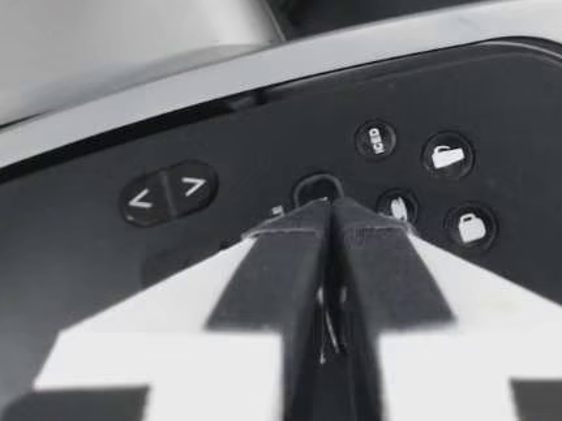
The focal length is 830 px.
Which object, the dark control panel near (523, 121) or pixel (248, 14), has more distance to the camera?
=> Pixel (248, 14)
So how far away from us is pixel (5, 64) in this picture in mm?
=> Around 205 mm
What depth does the camera see pixel (125, 244) at in mm?
=> Around 178 mm
I'd like to know the distance between pixel (125, 244) and the dark control panel near (523, 121). In mm, please.
=> Around 88 mm
Looking at this photo, what's the depth of pixel (158, 203) in mm?
=> Around 179 mm
Is pixel (549, 227) farther from the camera than pixel (249, 270)?
=> Yes
Give me the range from the camera to pixel (304, 223). In mm, please.
=> Around 109 mm
